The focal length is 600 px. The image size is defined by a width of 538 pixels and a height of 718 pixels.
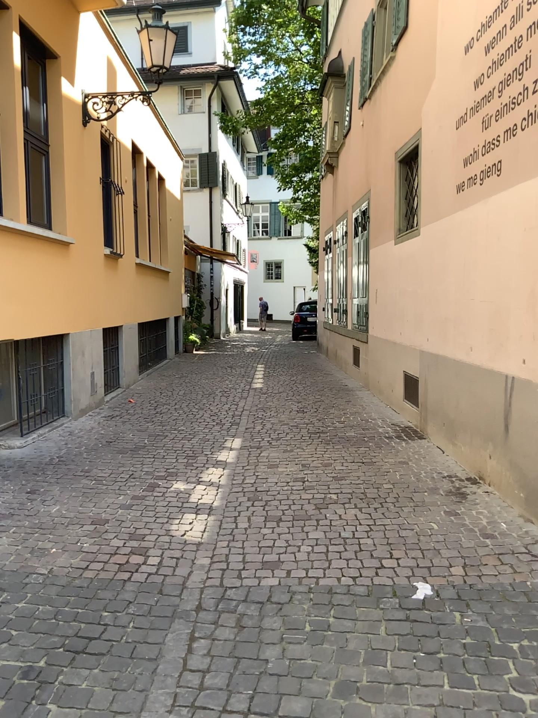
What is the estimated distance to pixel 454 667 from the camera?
2.41 metres

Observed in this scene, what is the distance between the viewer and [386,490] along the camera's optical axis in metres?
4.53

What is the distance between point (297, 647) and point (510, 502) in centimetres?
226

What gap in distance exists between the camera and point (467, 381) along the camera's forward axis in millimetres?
4875

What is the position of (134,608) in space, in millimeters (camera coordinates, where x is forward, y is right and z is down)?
(2898, -658, 1221)

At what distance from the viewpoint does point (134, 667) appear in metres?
2.44

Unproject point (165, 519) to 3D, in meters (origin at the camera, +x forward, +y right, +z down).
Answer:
(4.05, -0.71, 1.10)

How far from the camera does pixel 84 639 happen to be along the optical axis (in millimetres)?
2623

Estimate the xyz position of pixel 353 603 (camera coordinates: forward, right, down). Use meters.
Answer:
(2.93, 0.41, 1.20)

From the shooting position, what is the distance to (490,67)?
4.36m

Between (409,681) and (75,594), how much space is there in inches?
65.6

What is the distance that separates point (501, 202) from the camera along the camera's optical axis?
4.28 meters

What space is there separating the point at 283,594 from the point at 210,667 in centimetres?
67

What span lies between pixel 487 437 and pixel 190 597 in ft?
8.63

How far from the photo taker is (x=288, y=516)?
410cm

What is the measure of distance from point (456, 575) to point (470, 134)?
3327 millimetres

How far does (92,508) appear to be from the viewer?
4203 millimetres
